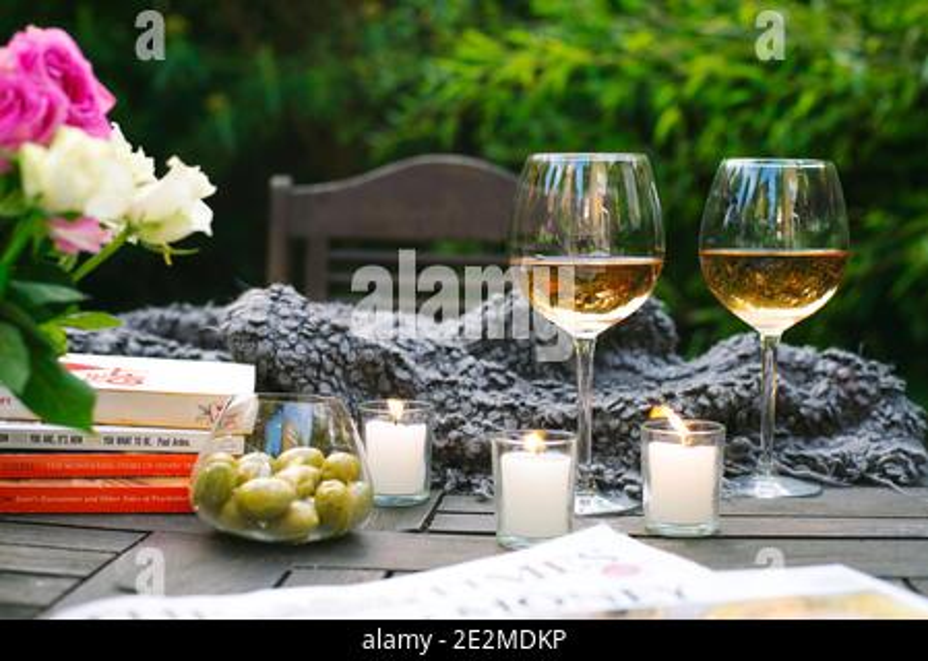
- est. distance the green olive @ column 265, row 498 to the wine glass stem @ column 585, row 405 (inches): 8.6
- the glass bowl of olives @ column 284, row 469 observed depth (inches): 44.9
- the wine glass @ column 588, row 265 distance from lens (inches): 47.2
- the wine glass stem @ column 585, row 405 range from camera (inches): 48.1
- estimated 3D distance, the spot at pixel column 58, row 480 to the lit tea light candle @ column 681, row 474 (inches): 14.6
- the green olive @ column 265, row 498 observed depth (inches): 43.9
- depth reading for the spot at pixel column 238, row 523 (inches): 44.2
